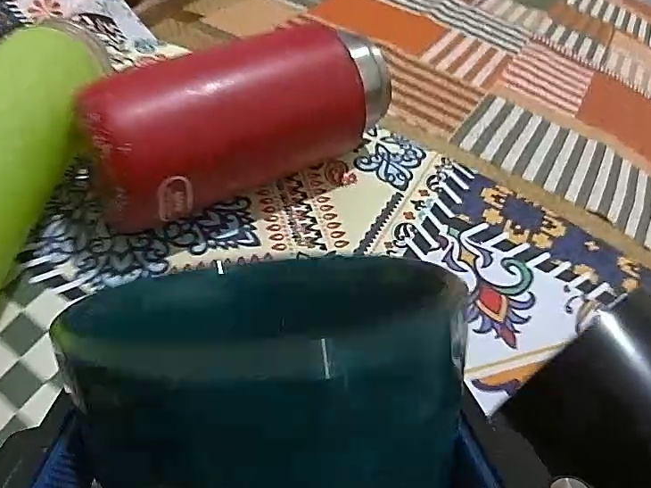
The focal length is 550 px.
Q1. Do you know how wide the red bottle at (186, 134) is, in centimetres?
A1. 5.6

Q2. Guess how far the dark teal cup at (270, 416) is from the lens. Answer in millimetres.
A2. 70

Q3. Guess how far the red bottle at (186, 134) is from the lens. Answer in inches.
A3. 7.4

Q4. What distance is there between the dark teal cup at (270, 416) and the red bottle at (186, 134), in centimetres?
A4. 13.5

